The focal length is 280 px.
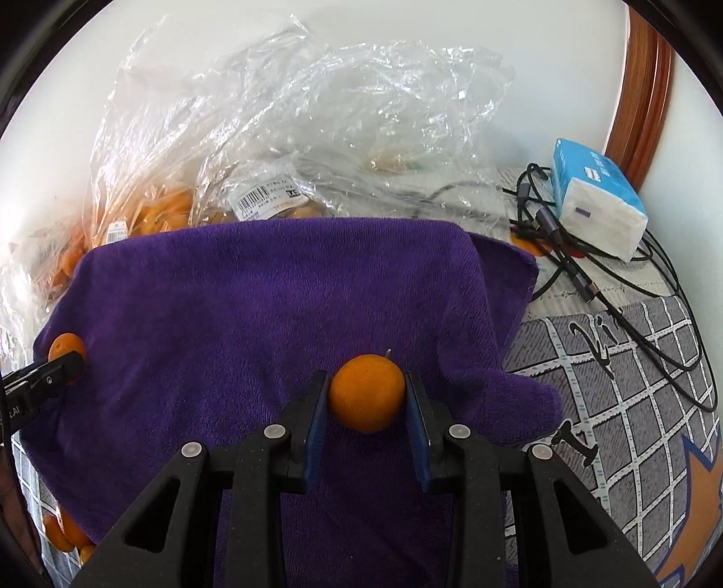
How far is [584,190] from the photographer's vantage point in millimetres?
160

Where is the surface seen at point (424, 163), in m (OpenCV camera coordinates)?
(0.048, -0.121, 0.208)

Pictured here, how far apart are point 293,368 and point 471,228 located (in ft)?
0.49

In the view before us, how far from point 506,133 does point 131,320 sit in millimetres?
415

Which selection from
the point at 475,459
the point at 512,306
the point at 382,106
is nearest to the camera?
the point at 475,459

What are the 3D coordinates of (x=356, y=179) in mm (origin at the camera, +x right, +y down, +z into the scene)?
(-7, -93, 186)

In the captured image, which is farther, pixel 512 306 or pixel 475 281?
pixel 512 306

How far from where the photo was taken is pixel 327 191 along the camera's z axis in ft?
0.57

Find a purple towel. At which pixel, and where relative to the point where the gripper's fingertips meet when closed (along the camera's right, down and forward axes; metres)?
[280,316], offset (-0.049, -0.032, 0.023)

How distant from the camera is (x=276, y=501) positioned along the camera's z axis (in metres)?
0.05

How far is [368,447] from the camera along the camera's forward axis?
112 millimetres

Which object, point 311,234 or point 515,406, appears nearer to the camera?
point 515,406

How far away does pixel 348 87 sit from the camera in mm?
158

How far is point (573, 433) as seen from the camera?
102mm

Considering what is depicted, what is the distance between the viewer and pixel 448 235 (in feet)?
0.46

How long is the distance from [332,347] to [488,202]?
0.17 metres

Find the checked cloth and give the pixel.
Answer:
(633,385)

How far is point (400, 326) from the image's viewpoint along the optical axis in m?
0.14
